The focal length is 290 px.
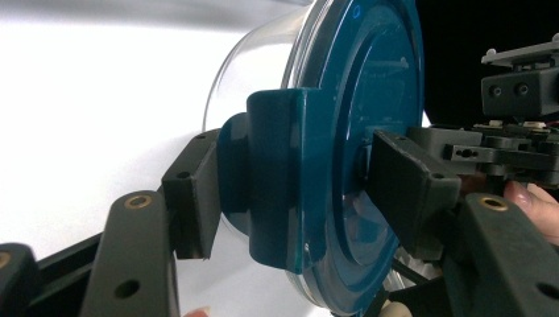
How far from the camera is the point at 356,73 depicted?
10.2 centimetres

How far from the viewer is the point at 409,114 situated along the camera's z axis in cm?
18.0

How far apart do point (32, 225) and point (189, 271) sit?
2.91 inches

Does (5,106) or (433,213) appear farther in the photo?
(5,106)

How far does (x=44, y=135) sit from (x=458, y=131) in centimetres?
20.5

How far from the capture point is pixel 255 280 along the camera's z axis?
0.597 feet

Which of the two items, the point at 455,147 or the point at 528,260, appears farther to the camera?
the point at 455,147

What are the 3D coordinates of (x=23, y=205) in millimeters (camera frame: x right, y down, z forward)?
(-108, 20, 120)

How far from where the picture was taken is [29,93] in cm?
13.4

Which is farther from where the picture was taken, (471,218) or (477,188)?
(477,188)

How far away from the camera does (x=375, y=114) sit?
131 millimetres

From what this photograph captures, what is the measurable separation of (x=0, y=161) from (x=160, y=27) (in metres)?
0.125

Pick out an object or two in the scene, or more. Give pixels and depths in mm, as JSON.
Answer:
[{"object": "lid", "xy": [369, 86], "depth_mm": 119}, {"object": "teal clip", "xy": [277, 185], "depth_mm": 86}]

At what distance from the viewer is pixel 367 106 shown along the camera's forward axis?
11.9 cm

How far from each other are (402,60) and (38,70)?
18.5cm

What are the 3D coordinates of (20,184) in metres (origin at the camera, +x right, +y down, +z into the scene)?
(-0.111, 0.011, 0.121)

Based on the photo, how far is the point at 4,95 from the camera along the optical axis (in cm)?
12.8

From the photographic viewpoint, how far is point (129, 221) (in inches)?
2.56
